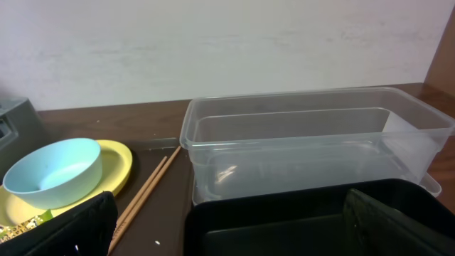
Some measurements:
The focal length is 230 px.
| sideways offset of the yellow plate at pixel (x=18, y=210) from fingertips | 28.4 cm left. |
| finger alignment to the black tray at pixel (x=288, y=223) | 7.2 cm right, 14.1 cm down. |
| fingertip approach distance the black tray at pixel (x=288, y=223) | 12.5 cm. |
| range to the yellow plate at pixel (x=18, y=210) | 31.2 cm. |
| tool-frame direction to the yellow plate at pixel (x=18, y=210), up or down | Down. |
